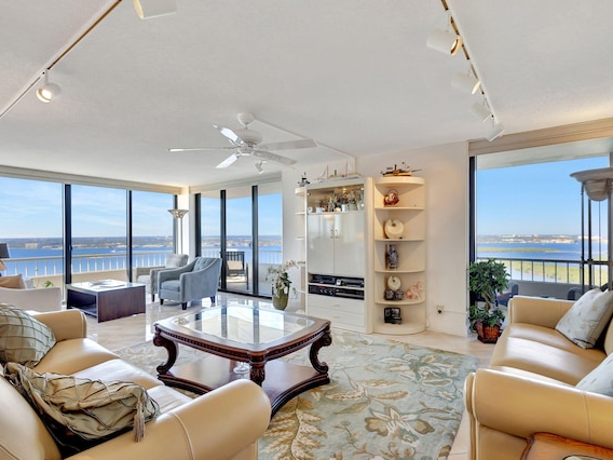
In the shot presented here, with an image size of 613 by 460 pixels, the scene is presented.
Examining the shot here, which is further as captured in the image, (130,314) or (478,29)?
(130,314)

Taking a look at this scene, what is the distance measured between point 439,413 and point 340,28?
247cm

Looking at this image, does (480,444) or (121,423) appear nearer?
(121,423)

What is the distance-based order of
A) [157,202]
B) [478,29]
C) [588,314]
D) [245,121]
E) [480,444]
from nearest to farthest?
[480,444] < [478,29] < [588,314] < [245,121] < [157,202]

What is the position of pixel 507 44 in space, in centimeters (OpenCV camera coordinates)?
(117, -108, 197)

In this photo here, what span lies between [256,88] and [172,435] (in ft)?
7.32

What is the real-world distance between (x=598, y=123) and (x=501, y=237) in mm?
1540

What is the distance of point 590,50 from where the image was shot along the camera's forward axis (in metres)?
2.06

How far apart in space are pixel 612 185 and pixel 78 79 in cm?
417

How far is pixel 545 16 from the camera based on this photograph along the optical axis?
5.70 feet

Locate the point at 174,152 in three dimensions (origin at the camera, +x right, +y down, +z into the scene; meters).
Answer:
(-1.76, -1.03, 4.38)

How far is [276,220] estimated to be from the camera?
6216 mm

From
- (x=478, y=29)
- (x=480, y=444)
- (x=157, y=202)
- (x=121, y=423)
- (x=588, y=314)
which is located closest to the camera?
(x=121, y=423)

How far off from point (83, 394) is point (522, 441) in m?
1.62

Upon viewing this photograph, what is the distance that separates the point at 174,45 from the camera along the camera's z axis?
190 cm

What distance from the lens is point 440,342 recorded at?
3791 millimetres

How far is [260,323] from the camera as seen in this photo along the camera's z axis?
2.98 metres

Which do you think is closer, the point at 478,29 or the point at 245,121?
the point at 478,29

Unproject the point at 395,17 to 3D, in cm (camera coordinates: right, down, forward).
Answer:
(45, -108, 170)

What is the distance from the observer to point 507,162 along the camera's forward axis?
4246 millimetres

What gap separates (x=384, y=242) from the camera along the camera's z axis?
14.6ft

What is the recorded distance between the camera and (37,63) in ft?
6.74

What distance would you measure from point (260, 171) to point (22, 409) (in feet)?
11.1
